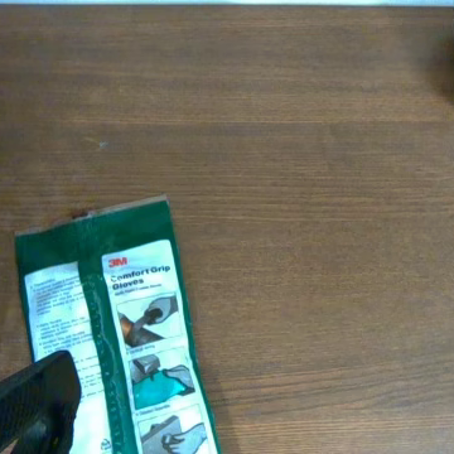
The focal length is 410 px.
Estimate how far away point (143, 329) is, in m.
0.343
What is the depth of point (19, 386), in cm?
7.4
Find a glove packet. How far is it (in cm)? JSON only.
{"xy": [117, 341], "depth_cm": 34.0}
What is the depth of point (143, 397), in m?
0.327
